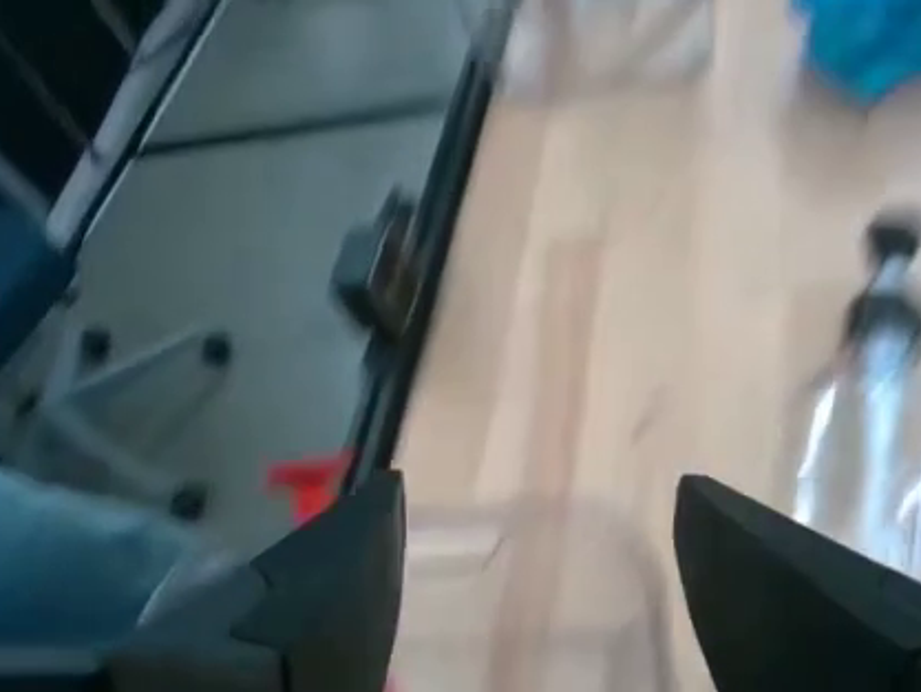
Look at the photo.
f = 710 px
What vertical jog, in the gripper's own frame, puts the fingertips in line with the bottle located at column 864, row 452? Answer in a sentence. The up/down offset of the bottle located at column 864, row 452 from the tool axis, in gripper coordinates, is 70 mm down.
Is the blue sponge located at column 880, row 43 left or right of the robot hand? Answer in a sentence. Relative to the gripper, the blue sponge located at column 880, row 43 is on the right.
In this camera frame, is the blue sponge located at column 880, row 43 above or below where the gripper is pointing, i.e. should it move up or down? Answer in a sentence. To aim directly at the blue sponge located at column 880, row 43, the end effector must shift, in its own camera frame, up.
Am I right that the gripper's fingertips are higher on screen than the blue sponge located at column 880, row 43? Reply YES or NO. NO.
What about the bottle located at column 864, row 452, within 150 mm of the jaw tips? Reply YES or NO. NO
